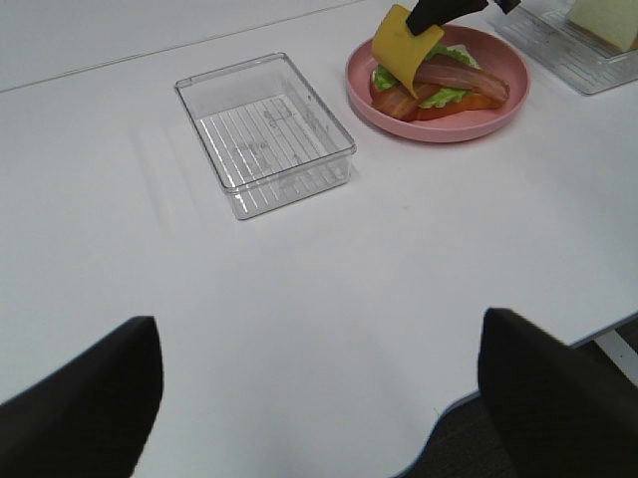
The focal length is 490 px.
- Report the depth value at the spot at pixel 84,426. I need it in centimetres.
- Somewhere near 8 centimetres.
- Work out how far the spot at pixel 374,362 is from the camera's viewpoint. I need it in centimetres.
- Estimated at 37 centimetres.
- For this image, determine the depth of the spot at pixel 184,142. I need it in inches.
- Depth: 22 inches.
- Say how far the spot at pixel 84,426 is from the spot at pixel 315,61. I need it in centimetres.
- Straight line: 61 centimetres.
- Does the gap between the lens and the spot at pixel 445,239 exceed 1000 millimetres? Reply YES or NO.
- NO
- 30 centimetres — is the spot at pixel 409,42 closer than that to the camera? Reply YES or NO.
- NO
